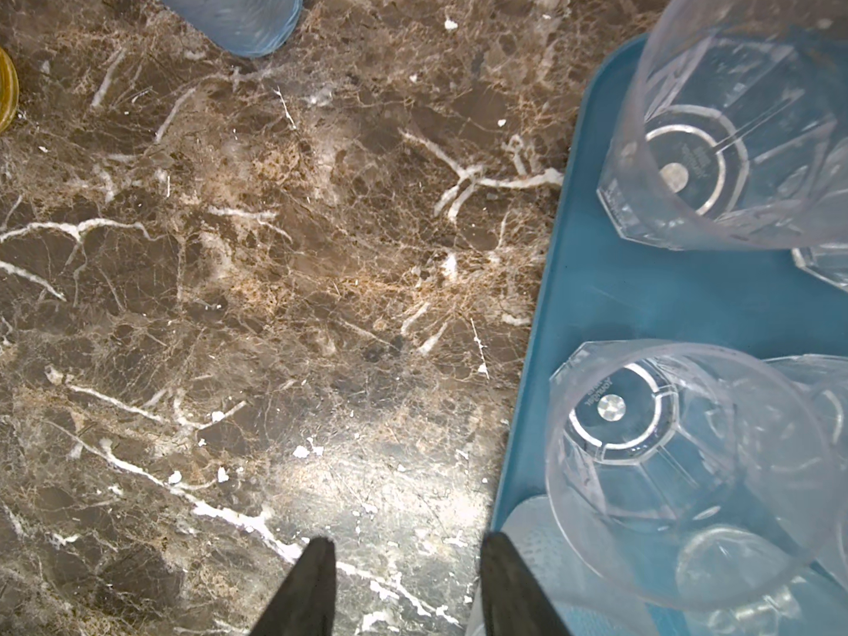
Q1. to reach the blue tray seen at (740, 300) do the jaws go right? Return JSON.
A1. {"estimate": true}

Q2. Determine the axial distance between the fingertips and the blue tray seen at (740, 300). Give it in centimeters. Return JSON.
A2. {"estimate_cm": 12.1}

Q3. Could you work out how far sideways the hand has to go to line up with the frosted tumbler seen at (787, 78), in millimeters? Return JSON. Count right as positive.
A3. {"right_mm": 143}

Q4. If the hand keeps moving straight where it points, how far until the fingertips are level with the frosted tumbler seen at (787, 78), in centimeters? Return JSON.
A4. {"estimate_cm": 11.3}

